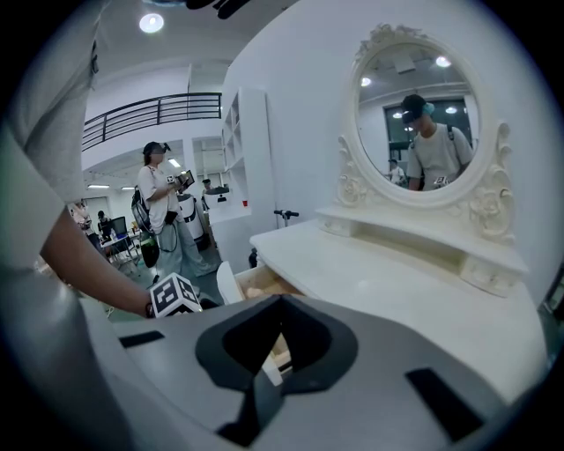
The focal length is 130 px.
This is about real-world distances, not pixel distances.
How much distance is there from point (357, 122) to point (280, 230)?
592 millimetres

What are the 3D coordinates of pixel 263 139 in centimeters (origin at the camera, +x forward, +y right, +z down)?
(100.8, -16.4, -74.4)

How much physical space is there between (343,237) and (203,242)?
249.3 centimetres

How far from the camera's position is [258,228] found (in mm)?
1192

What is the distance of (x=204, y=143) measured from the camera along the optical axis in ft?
9.348

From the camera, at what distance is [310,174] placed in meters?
0.745

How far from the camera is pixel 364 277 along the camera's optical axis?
0.905ft

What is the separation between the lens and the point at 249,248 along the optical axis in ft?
3.932

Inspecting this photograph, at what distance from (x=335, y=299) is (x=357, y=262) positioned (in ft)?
0.516

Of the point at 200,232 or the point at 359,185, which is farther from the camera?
the point at 200,232

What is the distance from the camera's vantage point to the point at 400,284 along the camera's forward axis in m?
0.227

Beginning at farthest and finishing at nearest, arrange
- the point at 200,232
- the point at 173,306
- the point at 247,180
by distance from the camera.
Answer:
the point at 200,232 → the point at 247,180 → the point at 173,306

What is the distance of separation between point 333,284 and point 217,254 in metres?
2.154

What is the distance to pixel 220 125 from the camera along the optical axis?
250.2 cm

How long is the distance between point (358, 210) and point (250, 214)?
2.823 feet

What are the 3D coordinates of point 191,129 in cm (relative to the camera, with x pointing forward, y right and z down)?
(223.1, -202.1, -216.4)

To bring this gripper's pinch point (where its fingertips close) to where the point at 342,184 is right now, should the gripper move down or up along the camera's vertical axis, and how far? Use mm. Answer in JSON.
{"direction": "up", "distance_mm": 244}

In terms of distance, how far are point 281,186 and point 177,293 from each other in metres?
0.994

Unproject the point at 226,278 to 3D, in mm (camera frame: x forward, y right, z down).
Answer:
(372, -168, 158)

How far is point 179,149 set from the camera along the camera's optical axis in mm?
2588

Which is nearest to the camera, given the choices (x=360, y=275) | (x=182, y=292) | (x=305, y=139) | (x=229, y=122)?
(x=182, y=292)

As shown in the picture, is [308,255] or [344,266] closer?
[344,266]

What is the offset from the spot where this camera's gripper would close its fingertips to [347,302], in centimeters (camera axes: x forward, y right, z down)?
(11.4, 13.2, 9.3)

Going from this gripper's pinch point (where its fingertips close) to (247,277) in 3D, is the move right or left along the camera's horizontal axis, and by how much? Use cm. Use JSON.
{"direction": "left", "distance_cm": 11.9}

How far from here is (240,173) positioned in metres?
1.532

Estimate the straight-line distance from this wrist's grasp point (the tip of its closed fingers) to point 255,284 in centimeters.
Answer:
40.5

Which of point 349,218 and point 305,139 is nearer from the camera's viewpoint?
point 349,218
